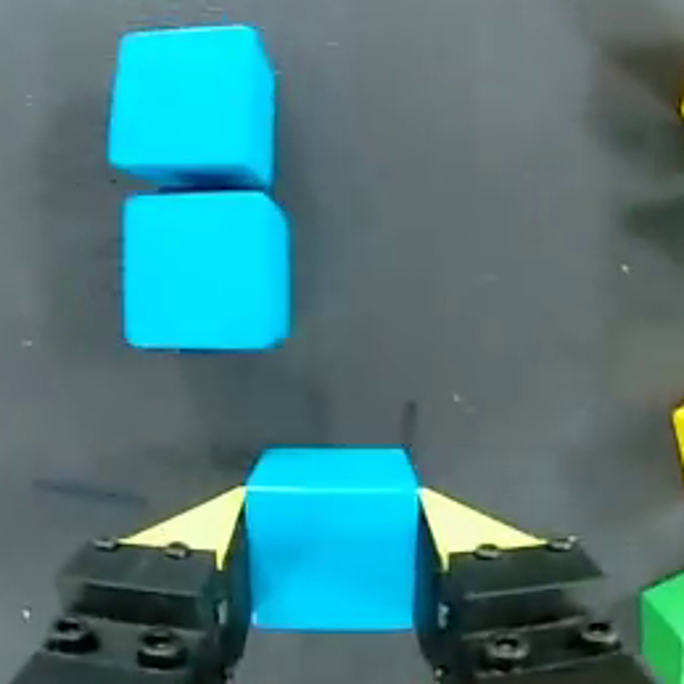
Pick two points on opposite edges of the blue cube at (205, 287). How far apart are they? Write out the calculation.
Actual size ≈ 3.0 cm
Endpoints: (205, 194), (205, 349)
Apparent size = 349 − 194 = 155 px
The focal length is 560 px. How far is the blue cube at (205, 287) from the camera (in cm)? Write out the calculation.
Depth = focal length × actual size / apparent size = 560 × 3.0 / 155 = 10.8 cm
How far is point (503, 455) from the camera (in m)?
0.132
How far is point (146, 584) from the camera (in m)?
0.064
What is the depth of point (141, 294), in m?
0.106
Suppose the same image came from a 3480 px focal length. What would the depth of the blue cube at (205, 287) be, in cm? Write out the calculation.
Depth = focal length × actual size / apparent size = 3480 × 3.0 / 155 = 67.4 cm
